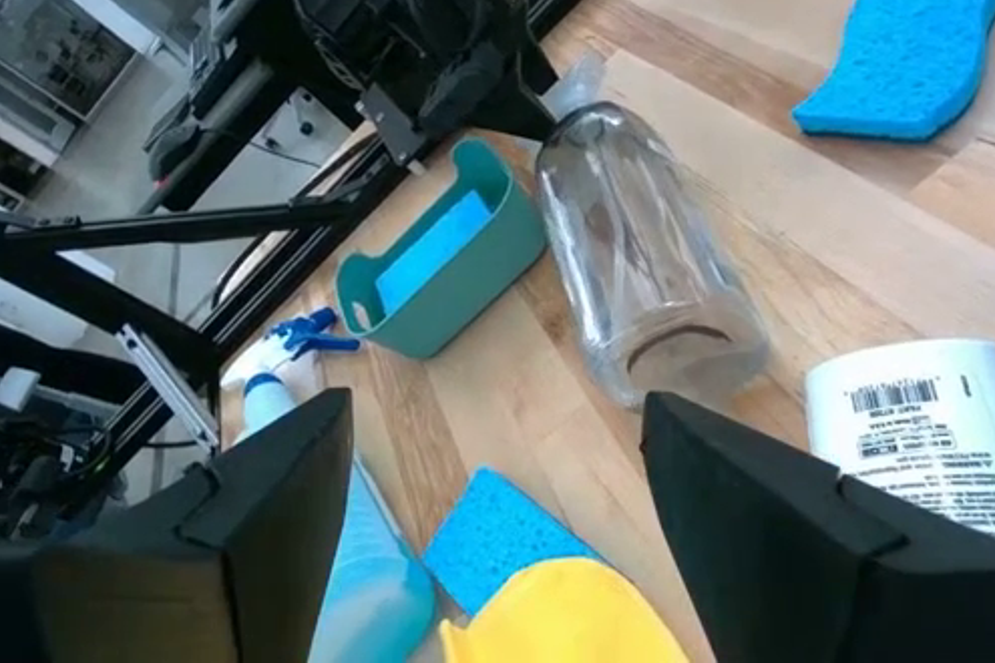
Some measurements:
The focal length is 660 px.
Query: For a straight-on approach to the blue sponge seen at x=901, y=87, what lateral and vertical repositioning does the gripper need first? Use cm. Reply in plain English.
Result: 21.1 centimetres right and 4.4 centimetres up to line up with the blue sponge seen at x=901, y=87.
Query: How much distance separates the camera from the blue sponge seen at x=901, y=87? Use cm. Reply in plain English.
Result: It's roughly 31.0 centimetres from the lens.
